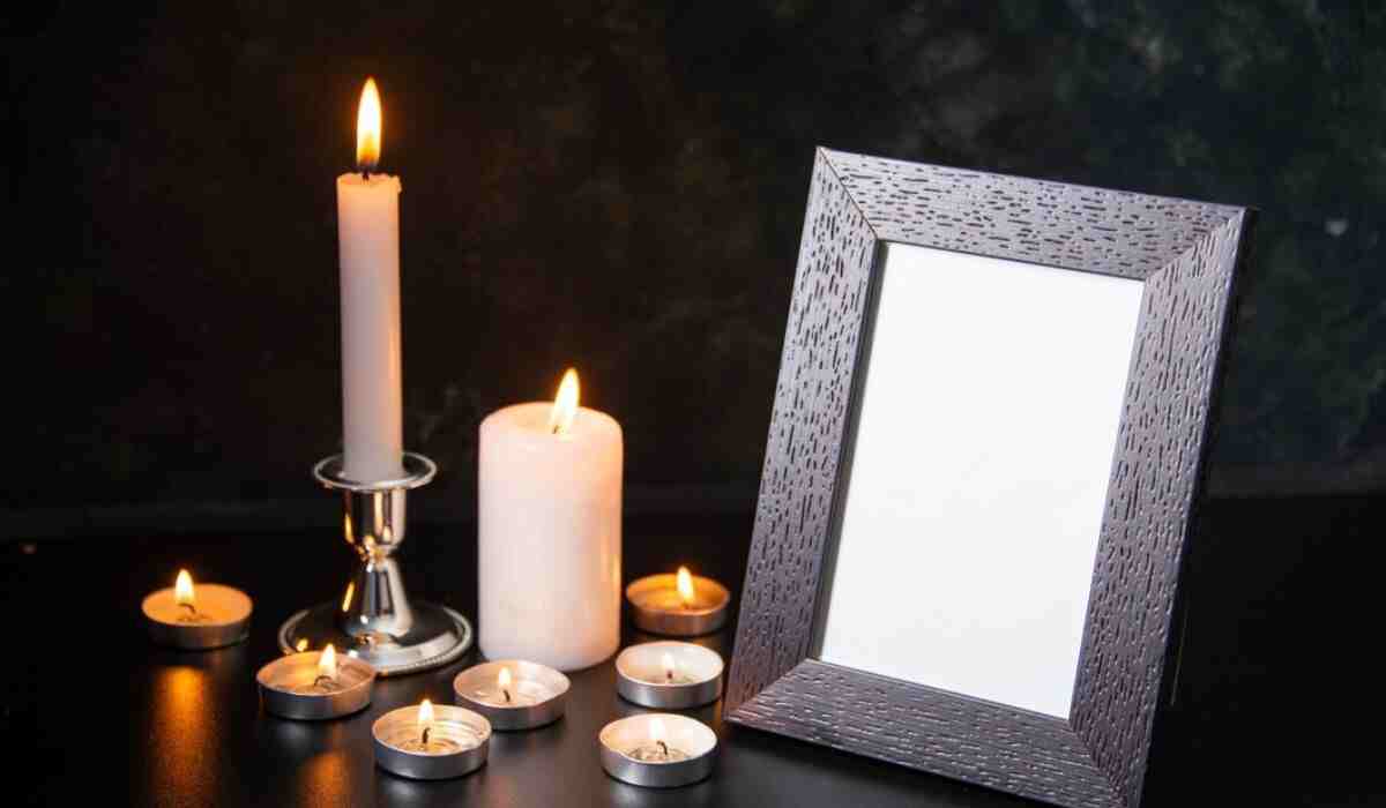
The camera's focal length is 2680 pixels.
How far is the silver candlestick holder seen at (379, 582) from me, looking through this camera? Report lengths in cm. Round it. Tell me briefly.

Roughly 91 centimeters from the viewpoint.

How far is the pillar candle flame seen at (367, 128) from me, looking through this camera? Report lengths in cm. Round it. Tell me briefly.

Roughly 87 centimeters from the viewpoint.

How far is the aluminum tea light cup seen at (657, 750) from me, looking through this camera? Report lengths in cm. Round it. Tell me briefly.

Roughly 83 centimeters from the viewpoint.

